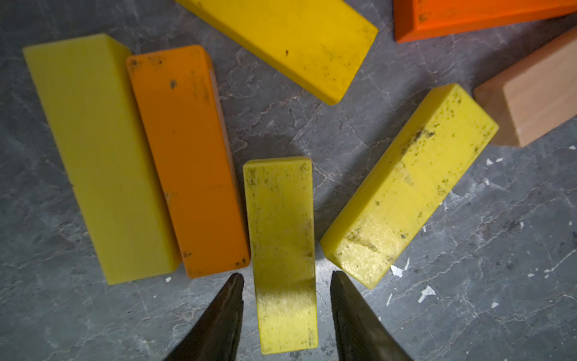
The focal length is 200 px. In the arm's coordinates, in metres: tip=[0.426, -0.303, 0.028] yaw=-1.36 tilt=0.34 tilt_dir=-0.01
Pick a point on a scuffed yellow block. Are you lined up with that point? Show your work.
Scuffed yellow block: pixel (281, 238)
Spot straight below the gripper: (287, 286)
Offset right in the picture ≈ -0.002 m
Offset up in the picture ≈ 0.023 m
Picture right, in the arm's axes = (cos(yaw), sin(yaw)) = (cos(-1.36), sin(-1.36)) = (0.209, -0.978)
Picture up, in the arm's axes = (-sin(yaw), cos(yaw)) = (0.978, 0.209)
Move = offset right * picture right + offset up * picture up = -0.002 * (0.209, -0.978) + 0.023 * (0.978, 0.209) = (0.022, 0.007) m
Target = tip + move = (0.426, -0.303) + (0.022, 0.007) = (0.448, -0.296) m
Distance to move = sqrt(0.022^2 + 0.007^2) = 0.023 m
Lined up (within 0.02 m)? 0.023 >= 0.02, so no
